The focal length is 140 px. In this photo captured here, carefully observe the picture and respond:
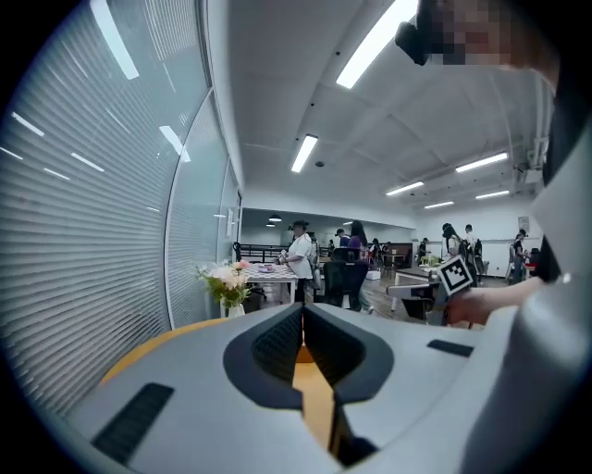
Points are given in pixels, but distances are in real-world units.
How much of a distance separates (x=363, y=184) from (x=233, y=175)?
453.6 cm

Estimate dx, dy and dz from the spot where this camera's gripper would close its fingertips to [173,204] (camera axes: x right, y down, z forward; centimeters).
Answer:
(-75.7, -24.9, 56.0)

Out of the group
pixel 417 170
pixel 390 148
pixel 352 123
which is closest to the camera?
pixel 352 123

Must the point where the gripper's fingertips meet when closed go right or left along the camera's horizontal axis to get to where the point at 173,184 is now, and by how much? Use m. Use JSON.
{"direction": "left", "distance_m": 0.740}

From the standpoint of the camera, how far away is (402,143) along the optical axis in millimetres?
2614

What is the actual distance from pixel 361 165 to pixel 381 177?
3.680 ft

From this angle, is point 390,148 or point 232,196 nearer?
point 232,196

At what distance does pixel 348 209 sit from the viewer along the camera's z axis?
15.493ft

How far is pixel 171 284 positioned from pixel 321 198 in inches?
173.20

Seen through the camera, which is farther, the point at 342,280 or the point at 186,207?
the point at 342,280

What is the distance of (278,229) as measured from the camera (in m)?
6.29

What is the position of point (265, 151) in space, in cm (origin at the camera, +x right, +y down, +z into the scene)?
(-85.4, -224.5, 330.3)

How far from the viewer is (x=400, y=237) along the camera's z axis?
5455 millimetres

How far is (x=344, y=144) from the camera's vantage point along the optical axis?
10.134 feet

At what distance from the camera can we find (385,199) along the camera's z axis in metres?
5.15

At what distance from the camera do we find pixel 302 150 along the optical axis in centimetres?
230.0

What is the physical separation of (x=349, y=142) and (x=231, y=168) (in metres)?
2.82

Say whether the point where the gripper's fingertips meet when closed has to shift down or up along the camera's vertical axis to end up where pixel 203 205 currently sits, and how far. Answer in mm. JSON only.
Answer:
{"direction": "up", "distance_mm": 351}

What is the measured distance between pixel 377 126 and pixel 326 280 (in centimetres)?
332.5

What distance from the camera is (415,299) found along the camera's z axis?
0.809ft

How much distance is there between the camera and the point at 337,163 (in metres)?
3.92

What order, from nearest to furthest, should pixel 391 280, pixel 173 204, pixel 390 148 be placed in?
pixel 173 204 < pixel 390 148 < pixel 391 280

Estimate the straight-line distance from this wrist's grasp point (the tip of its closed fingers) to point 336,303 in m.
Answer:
1.58

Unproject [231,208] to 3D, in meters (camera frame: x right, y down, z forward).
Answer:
(-1.258, -0.531, 2.505)

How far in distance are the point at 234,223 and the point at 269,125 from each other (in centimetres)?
228.3

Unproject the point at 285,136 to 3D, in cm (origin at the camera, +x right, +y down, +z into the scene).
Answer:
(-27.7, -229.9, 280.7)

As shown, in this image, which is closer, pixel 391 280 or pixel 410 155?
pixel 410 155
